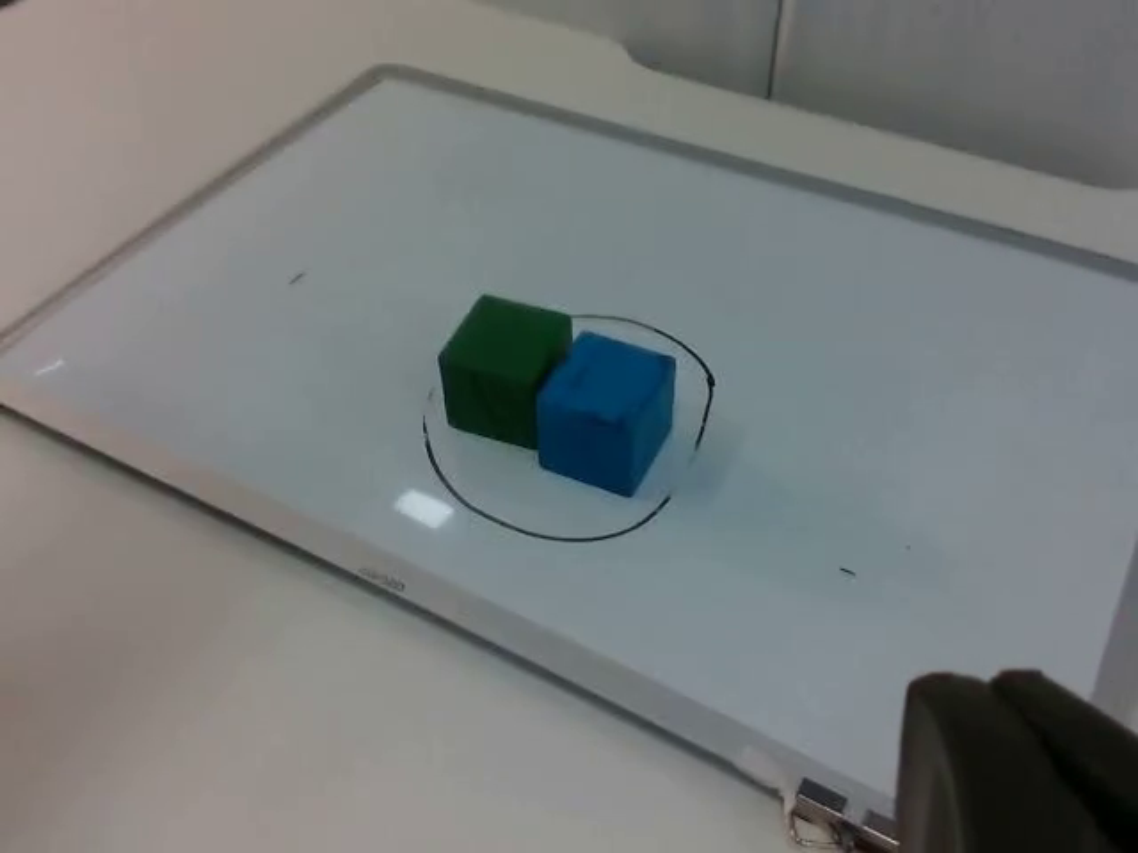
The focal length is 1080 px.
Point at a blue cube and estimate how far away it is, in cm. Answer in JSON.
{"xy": [607, 409], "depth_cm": 46.7}
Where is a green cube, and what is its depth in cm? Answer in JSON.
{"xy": [505, 366], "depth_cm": 48.8}
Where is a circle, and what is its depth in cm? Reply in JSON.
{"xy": [534, 523], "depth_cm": 49.0}
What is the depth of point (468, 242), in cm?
64.2
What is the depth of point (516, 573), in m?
0.47
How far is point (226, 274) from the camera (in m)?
0.63
